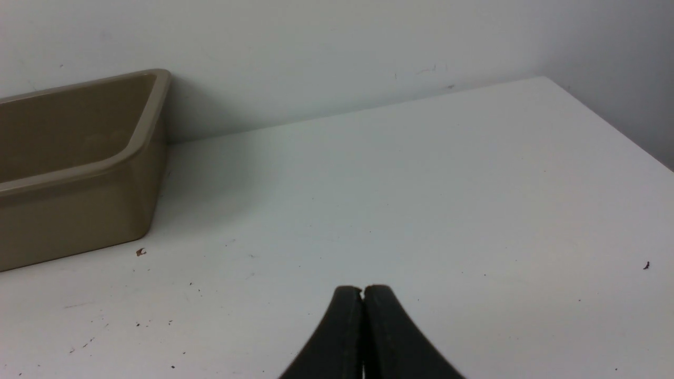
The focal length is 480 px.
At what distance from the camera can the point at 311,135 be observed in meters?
0.554

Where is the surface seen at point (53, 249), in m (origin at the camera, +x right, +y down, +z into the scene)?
(-0.255, 0.045, 0.416)

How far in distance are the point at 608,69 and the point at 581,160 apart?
0.245 m

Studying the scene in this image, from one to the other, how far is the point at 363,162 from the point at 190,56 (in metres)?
0.233

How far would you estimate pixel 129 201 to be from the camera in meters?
0.397

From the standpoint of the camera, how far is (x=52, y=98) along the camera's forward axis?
0.521m

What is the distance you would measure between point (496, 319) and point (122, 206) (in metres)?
0.303

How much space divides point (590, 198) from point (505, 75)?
26.0cm

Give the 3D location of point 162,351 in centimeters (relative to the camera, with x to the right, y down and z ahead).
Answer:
(-12.4, 10.3, 32.2)

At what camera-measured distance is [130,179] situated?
383 millimetres

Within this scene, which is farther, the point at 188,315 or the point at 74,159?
the point at 74,159

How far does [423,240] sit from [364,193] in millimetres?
88

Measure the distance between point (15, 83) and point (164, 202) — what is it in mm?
234

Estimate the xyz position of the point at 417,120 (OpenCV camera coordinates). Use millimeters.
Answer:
(80, -88, 540)

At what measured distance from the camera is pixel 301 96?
580mm

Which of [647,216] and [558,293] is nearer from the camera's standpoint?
[558,293]

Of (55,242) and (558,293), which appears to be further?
(55,242)

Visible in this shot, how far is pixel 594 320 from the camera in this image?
0.947ft

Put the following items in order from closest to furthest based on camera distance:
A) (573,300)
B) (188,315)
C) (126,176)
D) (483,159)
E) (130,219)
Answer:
1. (573,300)
2. (188,315)
3. (126,176)
4. (130,219)
5. (483,159)

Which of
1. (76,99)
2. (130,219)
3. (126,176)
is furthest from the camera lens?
(76,99)

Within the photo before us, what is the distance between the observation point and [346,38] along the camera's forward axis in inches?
21.42

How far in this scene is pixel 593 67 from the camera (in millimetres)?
596

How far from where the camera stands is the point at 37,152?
0.548m
